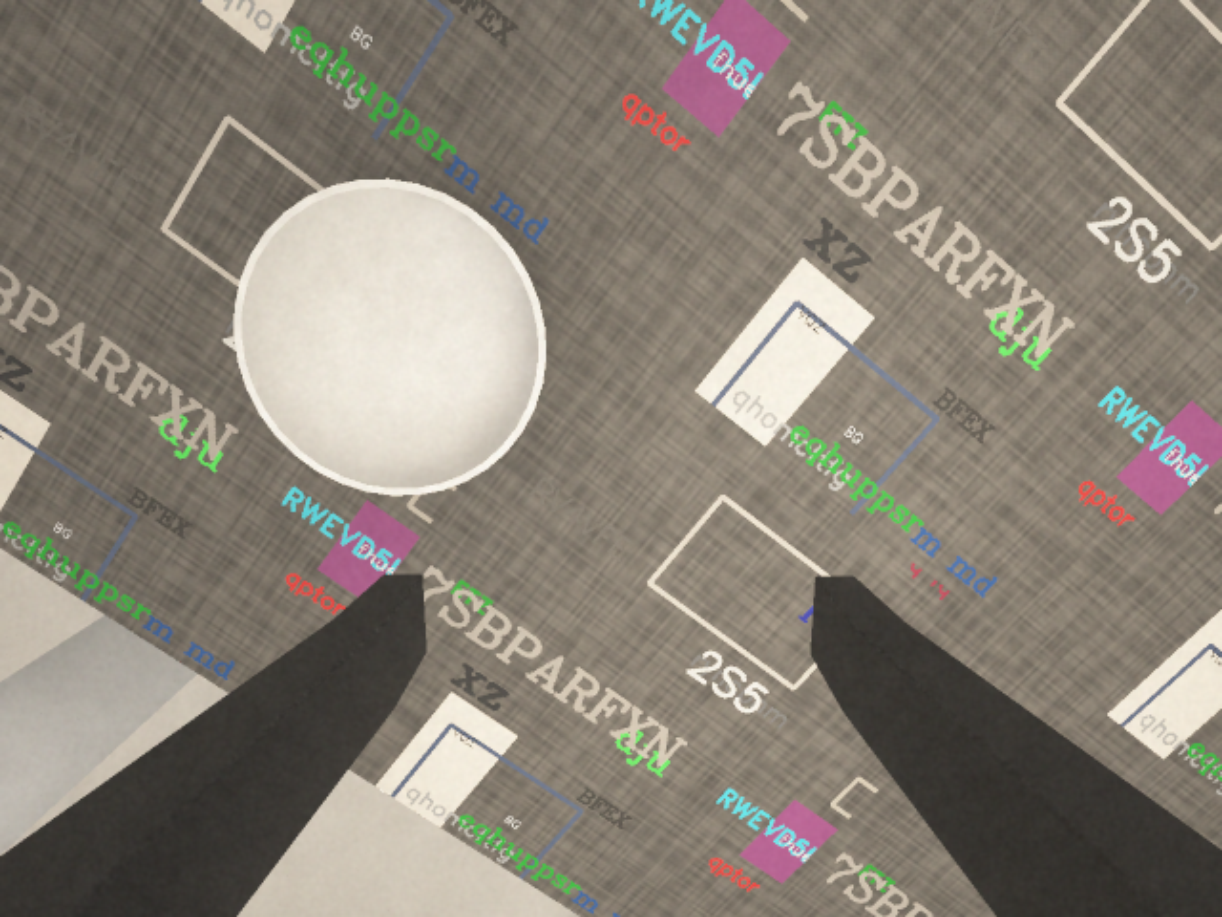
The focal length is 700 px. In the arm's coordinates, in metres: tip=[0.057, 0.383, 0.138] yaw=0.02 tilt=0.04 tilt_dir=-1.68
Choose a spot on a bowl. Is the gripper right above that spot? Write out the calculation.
Bowl: pixel (390, 337)
Spot straight below the gripper: (620, 441)
Gap right in the picture ≈ -0.106 m
Gap up in the picture ≈ 0.050 m
Picture right, in the arm's axes = (cos(yaw), sin(yaw)) = (cos(0.02), sin(0.02)) = (1.000, 0.020)
Picture up, in the arm's axes = (-sin(yaw), cos(yaw)) = (-0.020, 1.000)
Move = gap right * picture right + gap up * picture up = -0.106 * (1.000, 0.020) + 0.050 * (-0.020, 1.000) = (-0.107, 0.048) m
New position = tip + move = (0.057, 0.383) + (-0.107, 0.048) = (-0.050, 0.431) m
Length of the move = sqrt((-0.107)^2 + 0.048^2) = 0.117 m
Lined up (within 0.02 m)? 0.117 >= 0.02, so no
